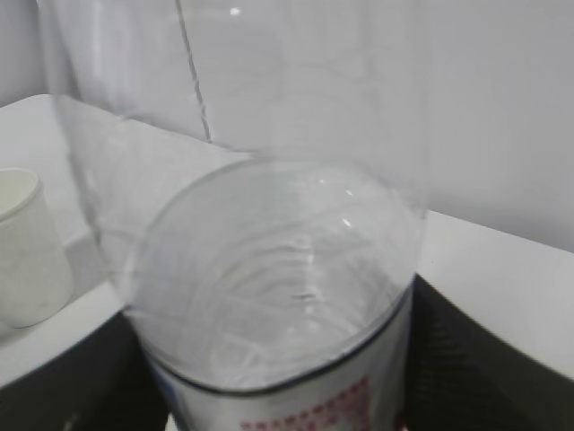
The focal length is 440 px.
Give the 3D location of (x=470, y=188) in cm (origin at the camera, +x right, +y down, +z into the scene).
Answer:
(14.0, -0.8, 34.2)

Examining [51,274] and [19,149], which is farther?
[19,149]

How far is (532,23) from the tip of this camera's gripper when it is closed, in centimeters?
23.9

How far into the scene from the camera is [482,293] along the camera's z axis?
0.28 meters

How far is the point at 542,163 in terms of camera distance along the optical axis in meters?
0.30

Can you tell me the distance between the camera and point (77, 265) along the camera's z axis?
14.25 inches

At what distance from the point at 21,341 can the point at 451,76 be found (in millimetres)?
345

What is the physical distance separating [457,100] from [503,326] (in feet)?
0.51

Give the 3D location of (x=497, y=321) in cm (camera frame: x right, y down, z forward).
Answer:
(12.1, 7.2, 25.9)

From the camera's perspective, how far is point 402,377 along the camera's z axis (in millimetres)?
103

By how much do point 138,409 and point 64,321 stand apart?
0.867 ft

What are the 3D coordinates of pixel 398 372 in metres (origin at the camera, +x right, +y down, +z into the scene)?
(0.024, 0.038, 0.098)

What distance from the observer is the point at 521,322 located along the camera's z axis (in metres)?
0.26

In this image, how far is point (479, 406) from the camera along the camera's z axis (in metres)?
0.07

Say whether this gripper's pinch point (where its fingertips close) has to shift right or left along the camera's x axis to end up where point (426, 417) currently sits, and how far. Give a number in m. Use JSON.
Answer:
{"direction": "right", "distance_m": 0.029}

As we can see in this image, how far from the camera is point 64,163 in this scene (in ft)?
1.75

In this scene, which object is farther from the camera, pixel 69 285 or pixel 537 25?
pixel 69 285

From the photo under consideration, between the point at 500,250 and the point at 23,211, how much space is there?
0.32 meters

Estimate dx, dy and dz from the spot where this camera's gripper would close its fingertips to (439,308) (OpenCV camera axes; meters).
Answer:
(0.033, -0.003, -0.029)

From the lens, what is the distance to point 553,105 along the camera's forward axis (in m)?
0.28

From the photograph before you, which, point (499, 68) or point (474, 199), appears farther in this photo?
point (474, 199)

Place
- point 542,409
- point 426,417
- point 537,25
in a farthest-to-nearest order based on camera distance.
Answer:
point 537,25 > point 426,417 > point 542,409

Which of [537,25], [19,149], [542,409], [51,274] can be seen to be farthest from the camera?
[19,149]

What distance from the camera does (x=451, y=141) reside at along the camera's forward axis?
332 millimetres

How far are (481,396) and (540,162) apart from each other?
10.94 inches

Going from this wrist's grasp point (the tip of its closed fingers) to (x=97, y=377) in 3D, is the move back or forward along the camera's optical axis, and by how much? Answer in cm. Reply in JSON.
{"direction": "back", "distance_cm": 5.1}

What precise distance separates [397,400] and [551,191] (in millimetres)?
263
